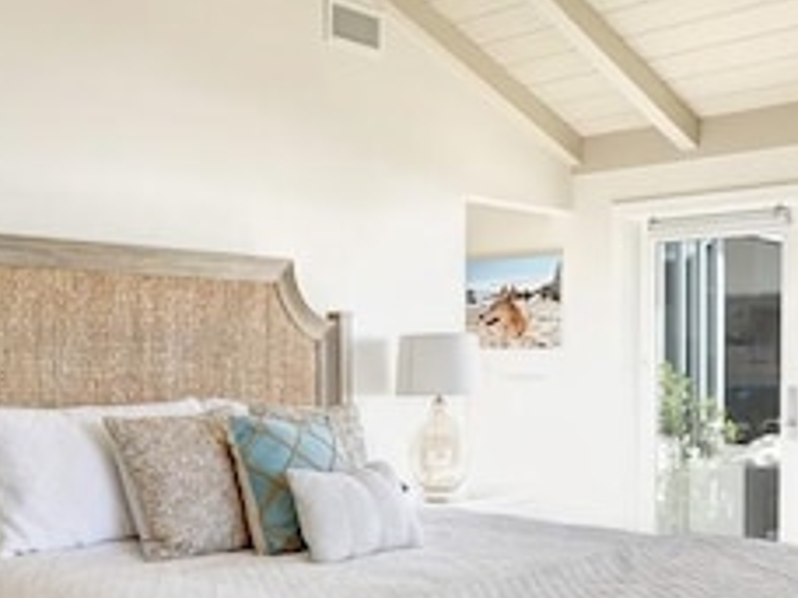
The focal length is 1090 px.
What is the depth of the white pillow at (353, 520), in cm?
273.5
